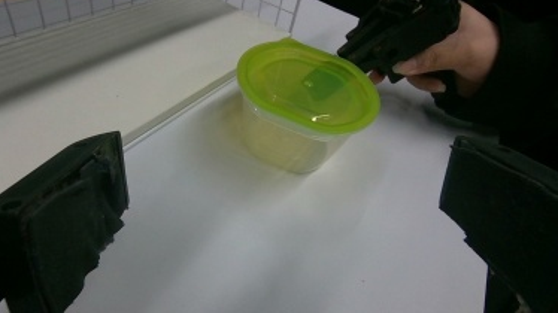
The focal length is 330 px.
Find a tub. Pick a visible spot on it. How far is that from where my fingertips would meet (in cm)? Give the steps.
Where the fingertips would meet: at (281, 155), depth ~ 11.4 cm
Tub: at (306, 105), depth ~ 24.9 cm
Ahead = object depth - fingertip depth = 24.9 - 11.4 = 13.5 cm
Right of the fingertips ~ 3.1 cm
Down from the fingertips ~ -3.0 cm
Distance = sqrt(ahead**2 + right**2 + down**2) = sqrt(13.5**2 + 3.1**2 + (-3.0)**2) = 14.2 cm
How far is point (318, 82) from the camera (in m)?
0.254
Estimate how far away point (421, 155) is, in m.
0.295
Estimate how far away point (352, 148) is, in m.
0.283
